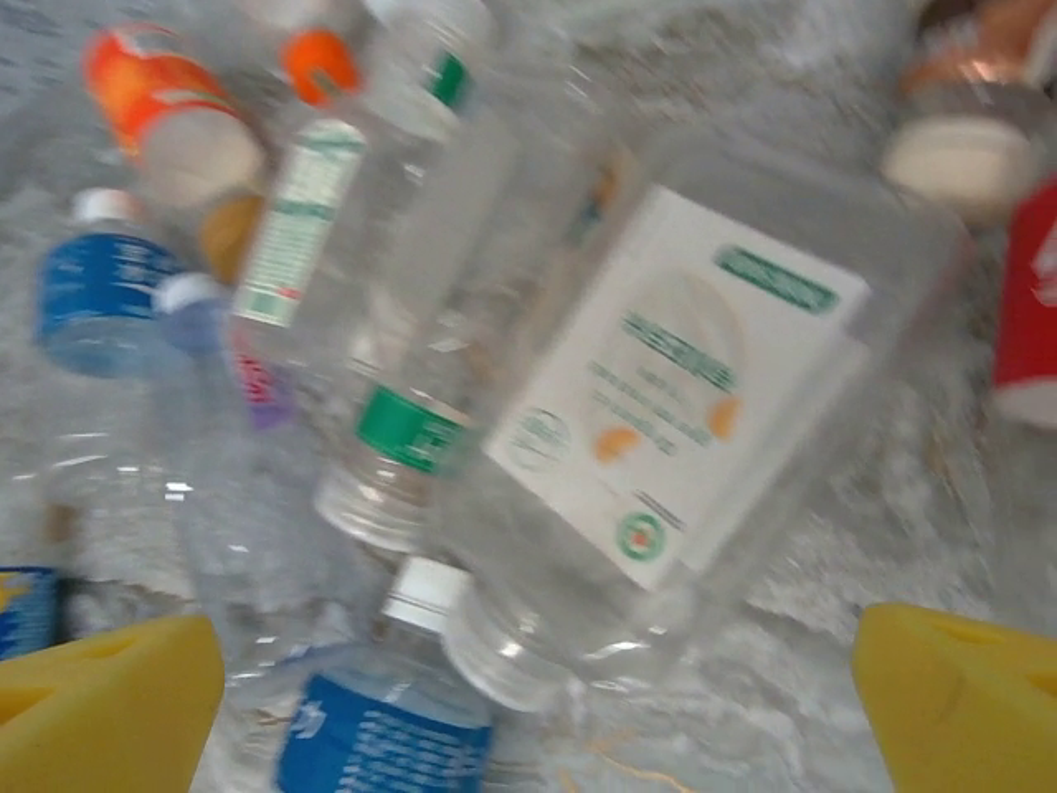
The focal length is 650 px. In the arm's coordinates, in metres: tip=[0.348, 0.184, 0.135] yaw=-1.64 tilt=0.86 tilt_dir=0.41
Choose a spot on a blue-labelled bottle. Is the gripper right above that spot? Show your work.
Blue-labelled bottle: at (388, 731)
Where the gripper would land: (677, 621)
Offset right in the image ≈ -0.081 m
Offset up in the image ≈ -0.029 m
Image right, in the arm's axes = (cos(yaw), sin(yaw)) = (cos(-1.64), sin(-1.64)) = (-0.069, -0.998)
Image up, in the arm's axes = (-sin(yaw), cos(yaw)) = (0.998, -0.069)
Move = offset right · image right + offset up · image up = -0.081 · (-0.069, -0.998) + (-0.029) · (0.998, -0.069) = (-0.023, 0.083) m
Target = tip + move = (0.348, 0.184) + (-0.023, 0.083) = (0.325, 0.267) m
Distance to move = √((-0.023)² + 0.083²) = 0.086 m
Lined up (within 0.02 m)? 0.086 ≥ 0.02, so no
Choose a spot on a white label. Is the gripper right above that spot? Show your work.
White label: at (694, 377)
Where the gripper would land: (677, 621)
Offset right in the image ≈ 0.011 m
Offset up in the image ≈ 0.057 m
Image right, in the arm's axes = (cos(yaw), sin(yaw)) = (cos(-1.64), sin(-1.64)) = (-0.069, -0.998)
Image up, in the arm's axes = (-sin(yaw), cos(yaw)) = (0.998, -0.069)
Move = offset right · image right + offset up · image up = 0.011 · (-0.069, -0.998) + 0.057 · (0.998, -0.069) = (0.056, -0.015) m
Target = tip + move = (0.348, 0.184) + (0.056, -0.015) = (0.404, 0.169) m
Distance to move = √(0.056² + (-0.015)²) = 0.058 m
Lined up (within 0.02 m)? 0.058 ≥ 0.02, so no
